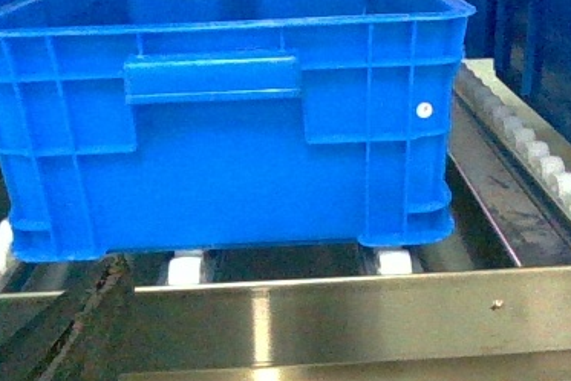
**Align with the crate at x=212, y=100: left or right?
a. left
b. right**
a. left

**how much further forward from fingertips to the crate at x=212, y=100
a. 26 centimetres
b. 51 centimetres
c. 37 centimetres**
a. 26 centimetres

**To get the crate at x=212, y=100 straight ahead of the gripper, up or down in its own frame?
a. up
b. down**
b. down

